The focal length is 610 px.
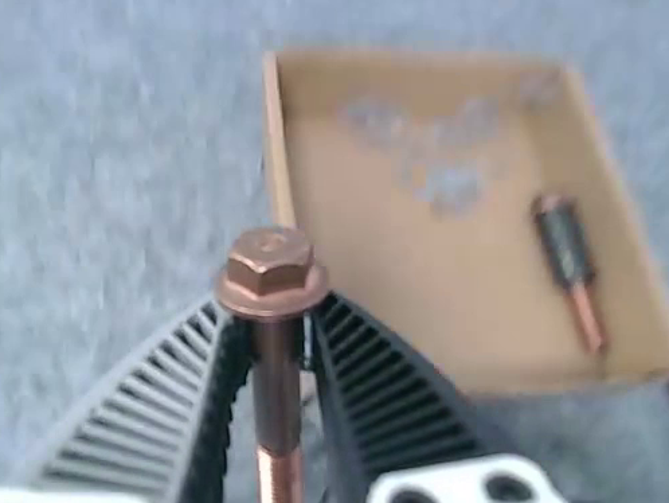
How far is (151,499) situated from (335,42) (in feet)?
0.970

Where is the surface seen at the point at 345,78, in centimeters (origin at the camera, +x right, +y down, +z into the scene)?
(0.5, -8.1, 28.2)

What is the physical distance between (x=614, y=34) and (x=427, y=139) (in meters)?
0.158

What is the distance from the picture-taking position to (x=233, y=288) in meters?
0.114

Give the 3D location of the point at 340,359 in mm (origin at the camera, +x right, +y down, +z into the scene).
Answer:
(1, 19, 109)

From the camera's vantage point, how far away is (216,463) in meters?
0.097

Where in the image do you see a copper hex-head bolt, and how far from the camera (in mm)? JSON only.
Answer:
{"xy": [274, 281], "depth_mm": 111}

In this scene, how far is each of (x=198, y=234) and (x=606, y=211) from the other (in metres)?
0.182

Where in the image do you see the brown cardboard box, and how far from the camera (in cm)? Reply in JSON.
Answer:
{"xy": [380, 253], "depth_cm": 27.6}

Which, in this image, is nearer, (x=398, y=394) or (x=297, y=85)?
(x=398, y=394)

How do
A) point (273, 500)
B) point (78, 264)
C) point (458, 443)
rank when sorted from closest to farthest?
point (458, 443) → point (273, 500) → point (78, 264)

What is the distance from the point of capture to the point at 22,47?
29.5 centimetres

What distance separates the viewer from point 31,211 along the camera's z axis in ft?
0.865

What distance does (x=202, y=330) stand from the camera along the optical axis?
11.1cm

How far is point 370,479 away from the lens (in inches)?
3.31

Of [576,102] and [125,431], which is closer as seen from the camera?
[125,431]

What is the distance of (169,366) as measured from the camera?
0.100 meters

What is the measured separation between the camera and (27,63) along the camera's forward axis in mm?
293

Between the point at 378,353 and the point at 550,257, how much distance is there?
19.4 cm
